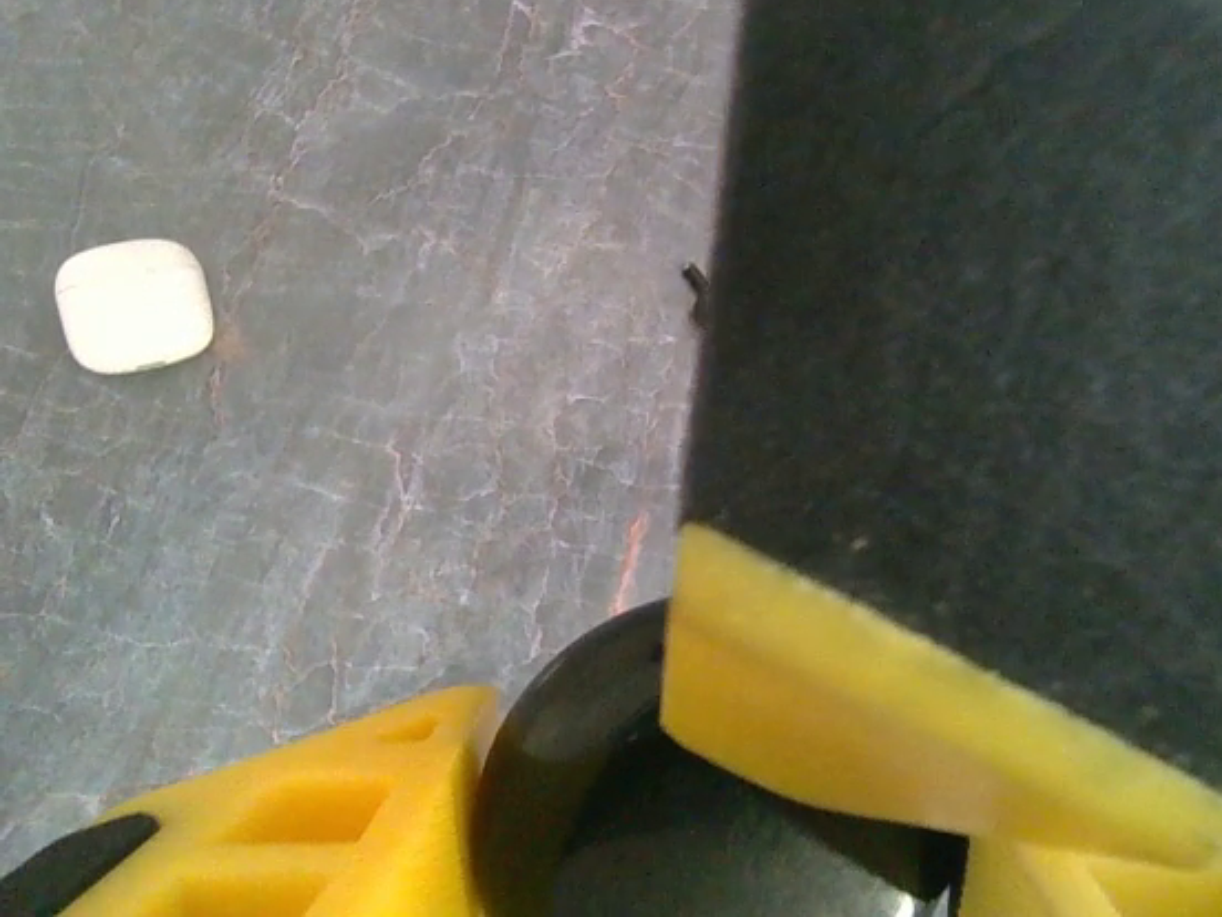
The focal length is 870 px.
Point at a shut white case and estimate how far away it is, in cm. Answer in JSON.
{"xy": [131, 304], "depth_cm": 29.7}
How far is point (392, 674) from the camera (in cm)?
30.0
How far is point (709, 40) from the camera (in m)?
0.417
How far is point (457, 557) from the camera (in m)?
0.317
